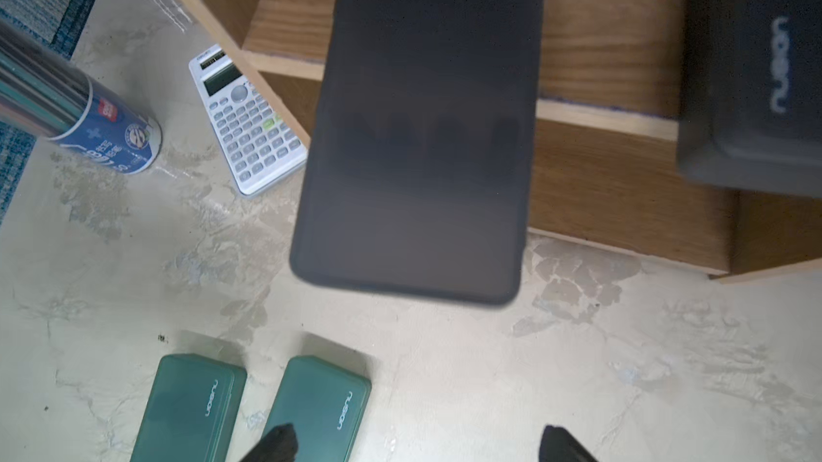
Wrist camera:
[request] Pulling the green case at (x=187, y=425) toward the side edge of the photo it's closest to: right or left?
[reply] Left.
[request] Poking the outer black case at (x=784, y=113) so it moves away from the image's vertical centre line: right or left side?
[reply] Left.
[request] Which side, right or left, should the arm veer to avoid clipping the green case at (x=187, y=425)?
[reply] Right.
